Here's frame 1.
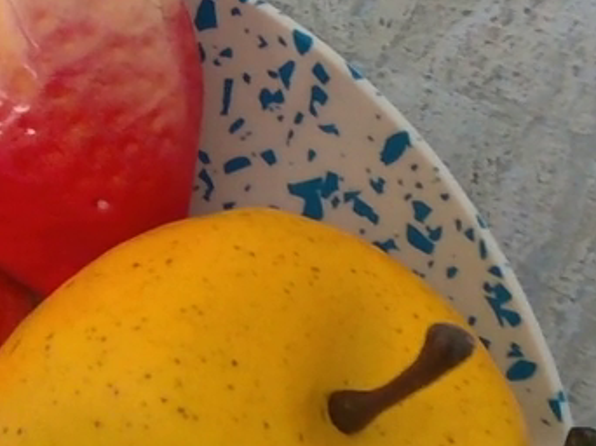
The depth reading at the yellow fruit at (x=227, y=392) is 0.07 m.
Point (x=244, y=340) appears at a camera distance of 0.08 m.
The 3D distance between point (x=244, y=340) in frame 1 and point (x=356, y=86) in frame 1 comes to 0.06 m.
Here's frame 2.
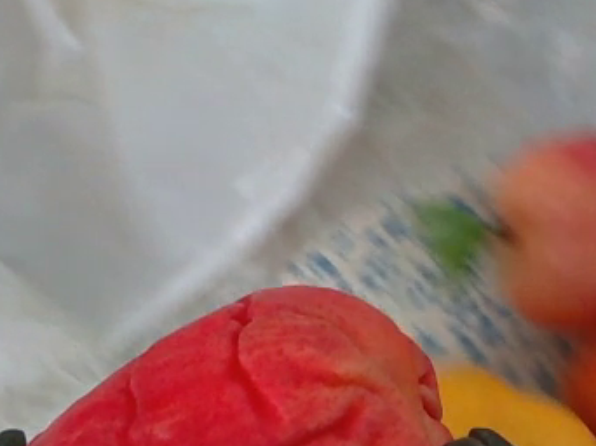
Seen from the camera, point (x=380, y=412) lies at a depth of 0.08 m.
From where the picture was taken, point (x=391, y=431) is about 0.08 m away.
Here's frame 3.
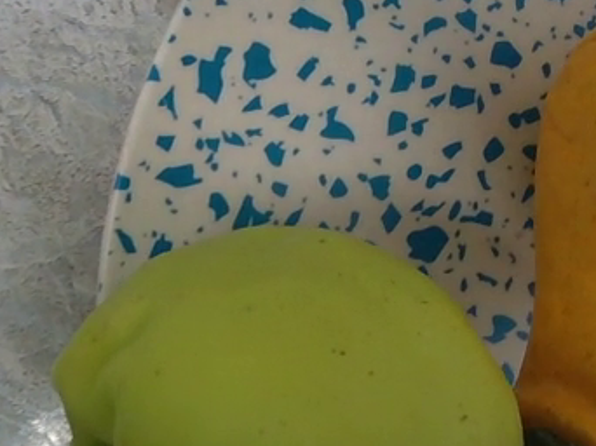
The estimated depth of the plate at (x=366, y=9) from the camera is 0.12 m.
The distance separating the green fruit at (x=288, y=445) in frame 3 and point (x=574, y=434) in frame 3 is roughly 0.04 m.
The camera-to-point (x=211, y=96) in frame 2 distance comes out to 0.28 m.
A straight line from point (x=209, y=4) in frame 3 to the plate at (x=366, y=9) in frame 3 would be 0.03 m long.
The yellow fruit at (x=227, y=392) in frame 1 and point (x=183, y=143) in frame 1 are 0.05 m apart.
